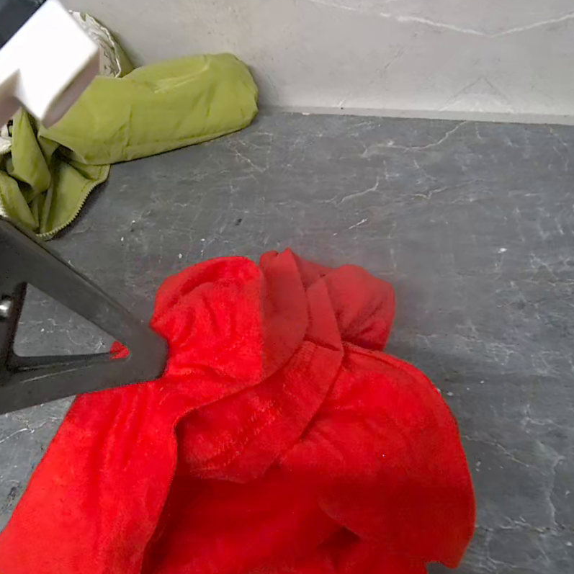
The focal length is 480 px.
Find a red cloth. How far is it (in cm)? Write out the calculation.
Pixel: (269, 473)
Edge pixels: (33, 474), (469, 474)
Size in pixels = 469 − 33 = 436 px
Physical size ≈ 19.9 cm
Depth = focal length × physical size / size in pixels = 480 × 19.9 / 436 = 21.9 cm
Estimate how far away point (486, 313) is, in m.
0.349
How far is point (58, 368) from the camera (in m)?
0.185
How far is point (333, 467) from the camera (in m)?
0.212
